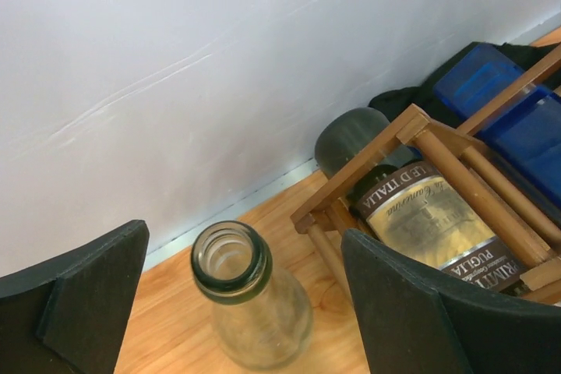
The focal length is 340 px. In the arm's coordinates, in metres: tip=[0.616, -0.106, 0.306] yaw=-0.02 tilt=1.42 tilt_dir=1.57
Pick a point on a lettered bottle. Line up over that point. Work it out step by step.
Lettered bottle: at (414, 210)
Spot straight below the gripper: (243, 232)
Offset right in the picture ≈ 0.107 m
Offset up in the picture ≈ 0.053 m
Picture right, in the arm's axes = (cos(yaw), sin(yaw)) = (cos(-0.02), sin(-0.02)) = (1.000, -0.020)
Picture up, in the arm's axes = (-sin(yaw), cos(yaw)) = (0.020, 1.000)
Move = offset right · picture right + offset up · picture up = 0.107 · (1.000, -0.020) + 0.053 · (0.020, 1.000) = (0.108, 0.051) m
New position = tip + move = (0.616, -0.106) + (0.108, 0.051) = (0.724, -0.055) m
Distance to move = √(0.108² + 0.051²) = 0.119 m
Lined up to begin with (within 0.02 m)? 0.119 ≥ 0.02, so no
